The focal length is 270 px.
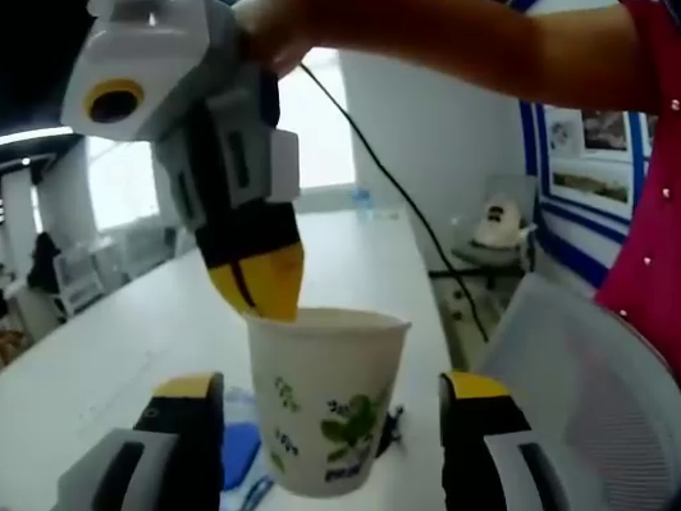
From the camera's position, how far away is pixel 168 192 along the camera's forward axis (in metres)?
2.652

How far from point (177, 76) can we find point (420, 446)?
1.252 feet

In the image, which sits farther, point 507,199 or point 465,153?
point 465,153

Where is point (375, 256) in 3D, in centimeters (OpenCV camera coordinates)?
(12.1, 0.4, 92.8)

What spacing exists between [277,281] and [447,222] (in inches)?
93.96

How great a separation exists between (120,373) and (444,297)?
2.185 m

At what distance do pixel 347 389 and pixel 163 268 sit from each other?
1329 mm

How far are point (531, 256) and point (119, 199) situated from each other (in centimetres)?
465.6

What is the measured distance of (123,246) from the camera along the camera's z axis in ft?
6.226

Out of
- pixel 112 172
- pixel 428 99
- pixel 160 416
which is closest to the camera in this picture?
pixel 160 416

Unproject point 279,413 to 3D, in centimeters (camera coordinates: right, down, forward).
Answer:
(-2.2, 5.7, 8.5)

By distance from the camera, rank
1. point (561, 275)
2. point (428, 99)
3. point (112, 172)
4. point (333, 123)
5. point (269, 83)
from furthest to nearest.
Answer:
point (112, 172) > point (333, 123) > point (428, 99) > point (561, 275) > point (269, 83)

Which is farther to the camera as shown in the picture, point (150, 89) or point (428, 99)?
point (428, 99)

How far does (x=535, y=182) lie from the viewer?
153.4 cm

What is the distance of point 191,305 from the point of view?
0.694 metres

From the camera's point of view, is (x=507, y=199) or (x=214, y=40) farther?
(x=507, y=199)

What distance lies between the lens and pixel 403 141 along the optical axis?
2134 mm

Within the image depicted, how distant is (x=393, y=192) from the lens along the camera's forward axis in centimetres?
232.2

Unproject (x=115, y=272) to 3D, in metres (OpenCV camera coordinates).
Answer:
(-2.150, 0.148, 1.948)

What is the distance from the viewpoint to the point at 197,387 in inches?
3.30

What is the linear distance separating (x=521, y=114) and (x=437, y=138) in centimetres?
87.1

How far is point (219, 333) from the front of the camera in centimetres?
54.4

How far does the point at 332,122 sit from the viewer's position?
2.212m
